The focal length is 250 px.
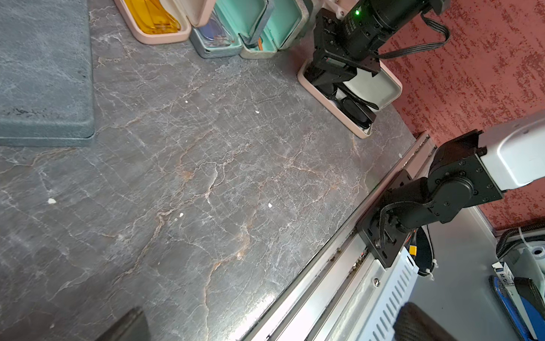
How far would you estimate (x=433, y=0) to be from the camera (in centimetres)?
26.3

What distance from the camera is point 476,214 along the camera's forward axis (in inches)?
23.48

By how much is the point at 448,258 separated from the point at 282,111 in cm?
38.9

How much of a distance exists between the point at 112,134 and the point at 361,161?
0.363m

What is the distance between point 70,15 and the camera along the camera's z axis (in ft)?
0.740

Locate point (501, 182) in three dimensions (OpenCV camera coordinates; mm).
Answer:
(257, 13, 283)

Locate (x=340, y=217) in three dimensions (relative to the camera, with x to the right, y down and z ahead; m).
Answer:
(0.095, 0.062, 0.355)

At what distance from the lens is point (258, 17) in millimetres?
353

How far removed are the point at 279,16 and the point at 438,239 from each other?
0.461 m

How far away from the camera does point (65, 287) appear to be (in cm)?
17.9

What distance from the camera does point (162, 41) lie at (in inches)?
12.02

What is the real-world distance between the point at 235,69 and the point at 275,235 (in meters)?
0.222

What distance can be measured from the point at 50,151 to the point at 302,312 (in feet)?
0.889

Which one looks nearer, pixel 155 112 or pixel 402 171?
pixel 155 112

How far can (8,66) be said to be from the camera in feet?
0.608

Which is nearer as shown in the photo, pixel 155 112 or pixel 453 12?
pixel 155 112

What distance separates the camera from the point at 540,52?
0.467m

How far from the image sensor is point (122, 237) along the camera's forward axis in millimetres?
209

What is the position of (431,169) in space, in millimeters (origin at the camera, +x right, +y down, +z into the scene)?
(207, -1, 328)

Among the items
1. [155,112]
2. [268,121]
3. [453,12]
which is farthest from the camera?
[453,12]

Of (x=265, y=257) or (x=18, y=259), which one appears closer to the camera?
(x=18, y=259)

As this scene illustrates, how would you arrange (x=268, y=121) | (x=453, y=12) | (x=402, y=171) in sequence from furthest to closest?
1. (x=453, y=12)
2. (x=402, y=171)
3. (x=268, y=121)

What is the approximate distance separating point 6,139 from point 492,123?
2.514 ft
